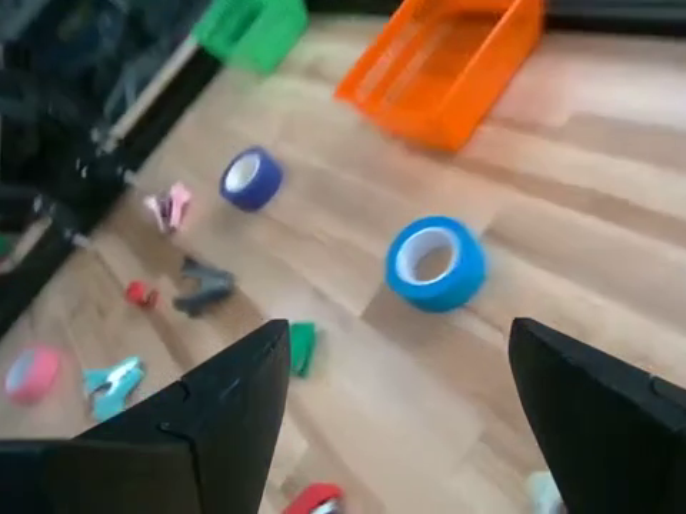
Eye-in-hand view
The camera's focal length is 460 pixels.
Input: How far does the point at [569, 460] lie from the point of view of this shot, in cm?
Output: 8.0 centimetres
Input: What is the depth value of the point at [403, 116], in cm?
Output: 34.8 centimetres
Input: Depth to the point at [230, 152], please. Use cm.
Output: 54.6 centimetres
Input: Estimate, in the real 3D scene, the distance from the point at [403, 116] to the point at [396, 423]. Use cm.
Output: 21.9 centimetres
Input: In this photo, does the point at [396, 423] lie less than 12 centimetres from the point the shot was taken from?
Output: No
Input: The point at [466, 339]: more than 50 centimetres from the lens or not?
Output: No
